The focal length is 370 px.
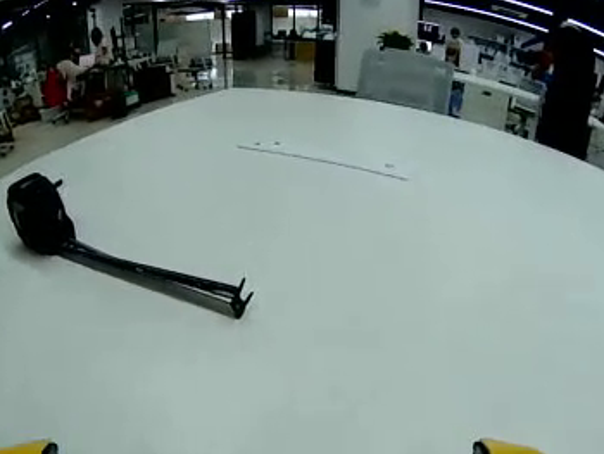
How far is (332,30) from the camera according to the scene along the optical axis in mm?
5507

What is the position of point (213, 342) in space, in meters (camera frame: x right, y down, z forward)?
(-0.064, 0.084, 0.251)

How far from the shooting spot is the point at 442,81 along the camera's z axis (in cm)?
152.0

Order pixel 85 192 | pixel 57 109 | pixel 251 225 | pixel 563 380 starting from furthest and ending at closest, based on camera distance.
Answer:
1. pixel 57 109
2. pixel 85 192
3. pixel 251 225
4. pixel 563 380

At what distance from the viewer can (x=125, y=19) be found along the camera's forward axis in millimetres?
4997

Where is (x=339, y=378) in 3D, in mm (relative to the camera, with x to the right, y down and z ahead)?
(26, 101, 229)

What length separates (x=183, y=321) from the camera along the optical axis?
0.27 metres

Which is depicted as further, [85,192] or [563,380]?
[85,192]

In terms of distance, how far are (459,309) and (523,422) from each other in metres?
0.12

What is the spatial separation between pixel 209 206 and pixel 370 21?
18.741 feet

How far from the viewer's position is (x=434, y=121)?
937mm

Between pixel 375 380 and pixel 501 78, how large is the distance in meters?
5.80

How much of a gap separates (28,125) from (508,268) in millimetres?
5930

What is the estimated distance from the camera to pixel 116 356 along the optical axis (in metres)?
0.23

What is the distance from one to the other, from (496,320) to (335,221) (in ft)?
0.67

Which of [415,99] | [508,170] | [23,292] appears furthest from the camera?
[415,99]

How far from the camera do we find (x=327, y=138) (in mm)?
696

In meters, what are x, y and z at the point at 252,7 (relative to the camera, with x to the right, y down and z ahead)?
(-0.761, -3.932, 5.613)

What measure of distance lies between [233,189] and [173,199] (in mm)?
81

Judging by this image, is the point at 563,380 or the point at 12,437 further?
the point at 563,380

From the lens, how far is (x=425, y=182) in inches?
21.11

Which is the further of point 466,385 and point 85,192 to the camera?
point 85,192

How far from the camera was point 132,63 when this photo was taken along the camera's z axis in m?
4.36
